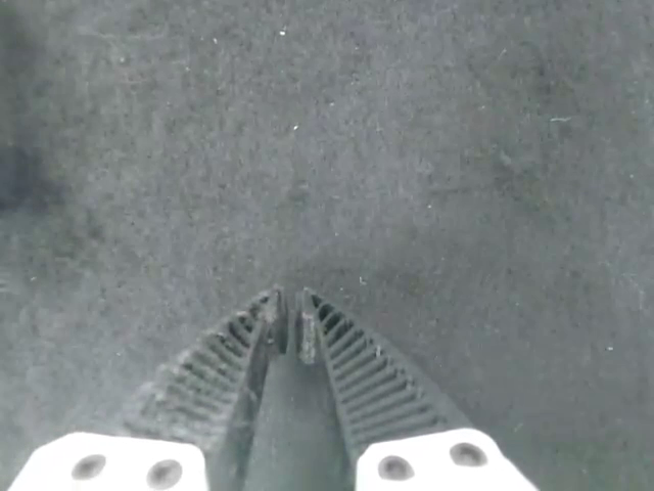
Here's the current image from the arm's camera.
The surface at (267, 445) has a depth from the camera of 15.1 centimeters.
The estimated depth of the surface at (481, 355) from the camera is 15.1 centimeters.
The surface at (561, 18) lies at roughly 15.6 centimeters from the camera.
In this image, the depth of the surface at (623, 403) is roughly 15.3 centimeters.
